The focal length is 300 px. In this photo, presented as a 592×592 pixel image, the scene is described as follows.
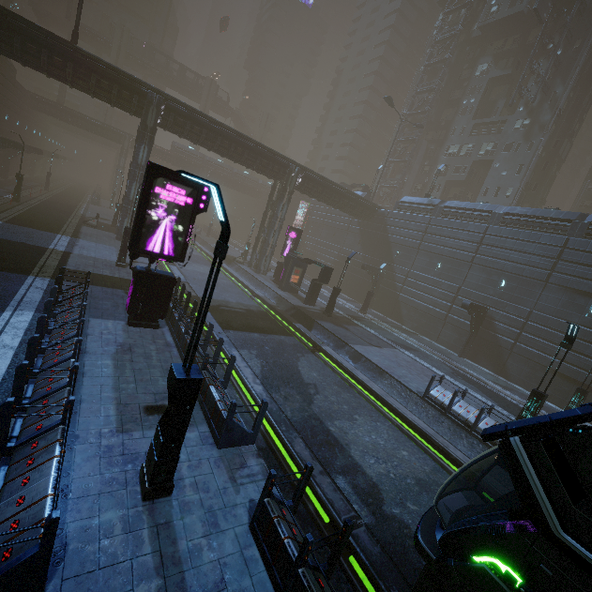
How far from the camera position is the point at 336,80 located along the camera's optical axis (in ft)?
248

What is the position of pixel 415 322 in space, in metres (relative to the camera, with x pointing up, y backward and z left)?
(-2.78, -31.92, -12.66)

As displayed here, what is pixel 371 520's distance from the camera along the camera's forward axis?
26.4 ft

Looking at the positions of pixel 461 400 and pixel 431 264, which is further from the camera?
pixel 431 264

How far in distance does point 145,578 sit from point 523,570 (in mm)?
5009

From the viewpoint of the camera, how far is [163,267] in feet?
85.0

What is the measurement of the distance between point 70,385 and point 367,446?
9.62 metres

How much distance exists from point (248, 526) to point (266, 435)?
156 inches

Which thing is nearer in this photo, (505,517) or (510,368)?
(505,517)

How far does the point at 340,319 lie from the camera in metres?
25.2

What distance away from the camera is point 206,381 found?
842 cm

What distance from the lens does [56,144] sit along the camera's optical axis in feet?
249

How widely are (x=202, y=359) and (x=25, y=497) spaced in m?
5.46

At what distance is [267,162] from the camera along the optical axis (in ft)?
96.3

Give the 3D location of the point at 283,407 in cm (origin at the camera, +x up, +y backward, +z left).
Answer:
(-438, -1179, 48)

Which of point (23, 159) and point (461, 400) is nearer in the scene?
point (461, 400)

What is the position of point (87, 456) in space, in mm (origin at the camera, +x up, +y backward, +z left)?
(-3139, -5869, 4078)

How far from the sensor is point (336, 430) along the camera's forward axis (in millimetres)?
11527

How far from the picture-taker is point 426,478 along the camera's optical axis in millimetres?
10523

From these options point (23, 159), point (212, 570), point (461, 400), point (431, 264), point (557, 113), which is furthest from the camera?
point (23, 159)

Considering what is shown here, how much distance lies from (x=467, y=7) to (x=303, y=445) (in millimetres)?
66469

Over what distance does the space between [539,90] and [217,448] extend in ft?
171

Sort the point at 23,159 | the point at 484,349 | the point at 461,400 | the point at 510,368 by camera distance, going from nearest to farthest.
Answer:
1. the point at 461,400
2. the point at 510,368
3. the point at 484,349
4. the point at 23,159
